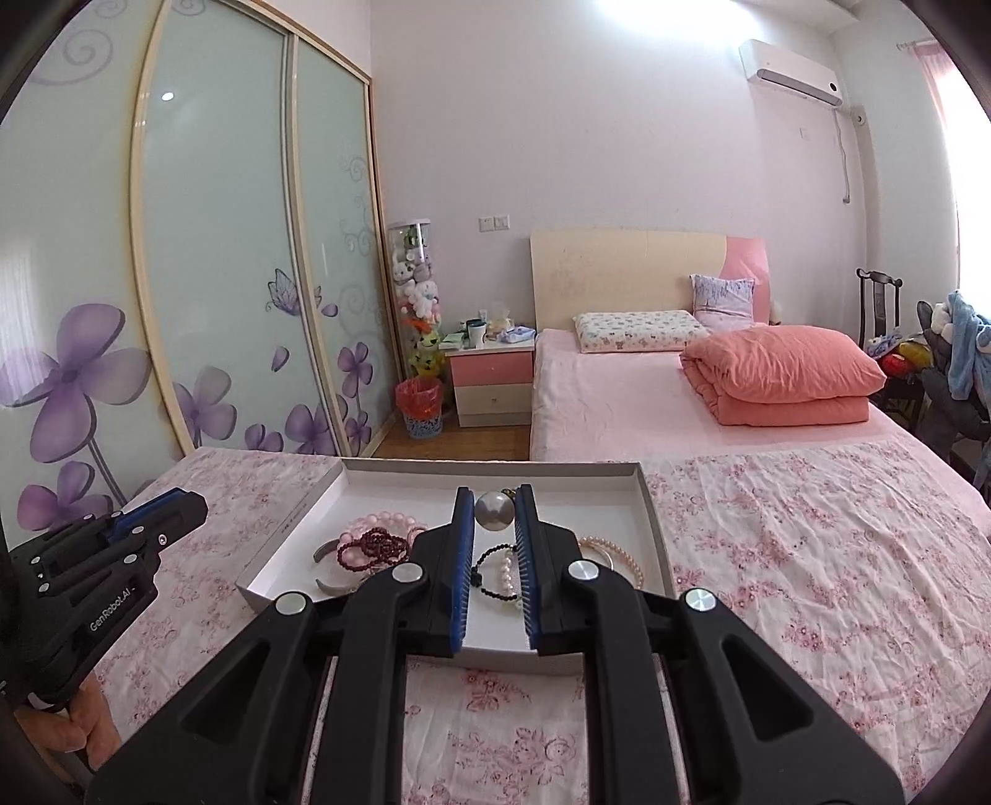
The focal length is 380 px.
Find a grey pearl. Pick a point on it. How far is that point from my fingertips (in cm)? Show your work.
Where the fingertips would meet: at (497, 507), depth ≈ 12.9 cm
Grey pearl: at (493, 509), depth ≈ 11.9 cm
Forward = object depth − fingertip depth = 11.9 − 12.9 = -1.0 cm
Right of the fingertips ≈ -0.1 cm
Down from the fingertips ≈ -0.2 cm
Distance = √(forward² + right² + down²) = √((-1.0)² + (-0.1)² + (-0.2)²) = 1.0 cm
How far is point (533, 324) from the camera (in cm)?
223.2
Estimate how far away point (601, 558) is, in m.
0.286
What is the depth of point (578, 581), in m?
0.072
